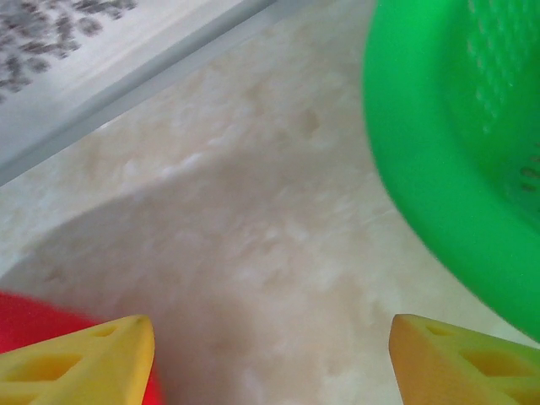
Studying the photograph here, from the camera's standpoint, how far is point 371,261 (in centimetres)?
16.1

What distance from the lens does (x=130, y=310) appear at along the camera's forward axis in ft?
0.713

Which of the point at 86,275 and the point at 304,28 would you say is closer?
the point at 304,28

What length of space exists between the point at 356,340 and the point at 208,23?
0.243 m

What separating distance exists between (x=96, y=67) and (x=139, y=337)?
0.882 ft

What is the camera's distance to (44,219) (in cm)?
28.2

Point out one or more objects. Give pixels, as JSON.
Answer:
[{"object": "red shirt", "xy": [25, 324]}]

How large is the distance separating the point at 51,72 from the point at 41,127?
7.1 centimetres

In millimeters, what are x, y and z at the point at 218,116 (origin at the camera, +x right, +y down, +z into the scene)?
(-35, -61, 225)

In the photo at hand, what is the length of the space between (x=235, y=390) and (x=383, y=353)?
0.262 ft

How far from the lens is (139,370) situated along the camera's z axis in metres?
0.084

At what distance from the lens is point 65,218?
0.270 metres

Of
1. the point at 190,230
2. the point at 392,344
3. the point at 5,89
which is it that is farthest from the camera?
the point at 5,89

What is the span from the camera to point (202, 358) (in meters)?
0.187

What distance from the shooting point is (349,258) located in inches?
6.52

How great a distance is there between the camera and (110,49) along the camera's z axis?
265 mm

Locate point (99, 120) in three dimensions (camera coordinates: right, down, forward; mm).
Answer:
(-146, -74, 282)

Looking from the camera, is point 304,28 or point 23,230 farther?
point 23,230
